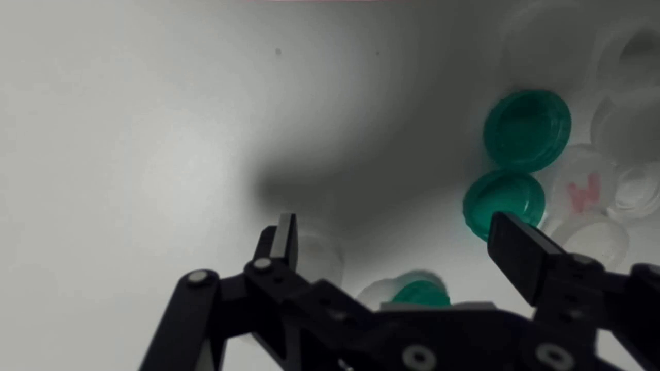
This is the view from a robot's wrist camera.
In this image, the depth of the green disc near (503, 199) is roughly 18.6 centimetres.
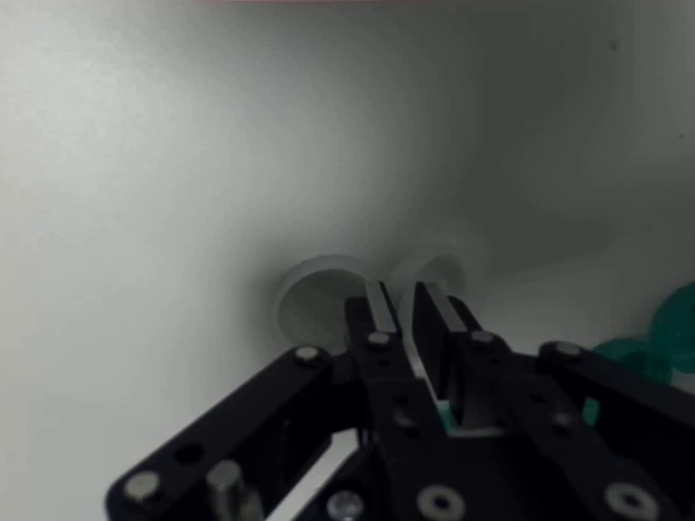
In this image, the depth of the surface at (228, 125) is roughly 15.0 centimetres.
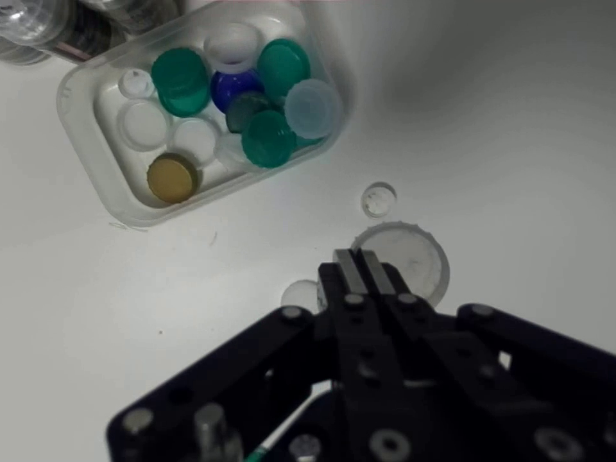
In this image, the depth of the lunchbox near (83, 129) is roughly 33.4 centimetres.
